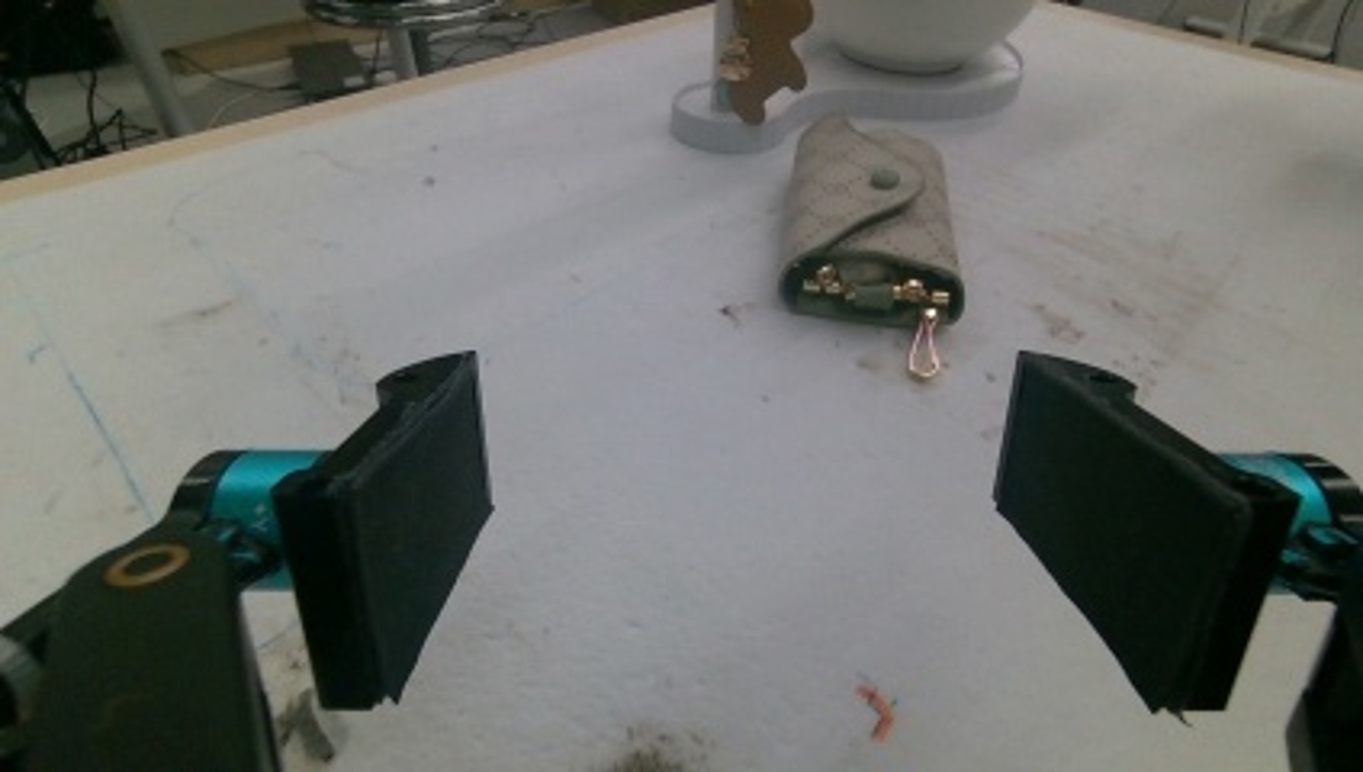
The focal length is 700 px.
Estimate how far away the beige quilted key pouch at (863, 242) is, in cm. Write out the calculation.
Actual span ≈ 5.9 cm
Edge pixels: (785, 227), (955, 261)
Span in pixels = √((955 - 785)² + (261 - 227)²) = 173 px
Distance from the camera = focal length × actual span / span in pixels = 700 × 5.9 / 173 = 23.9 cm
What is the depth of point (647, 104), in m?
0.380
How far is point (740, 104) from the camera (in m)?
0.324
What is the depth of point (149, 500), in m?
0.179
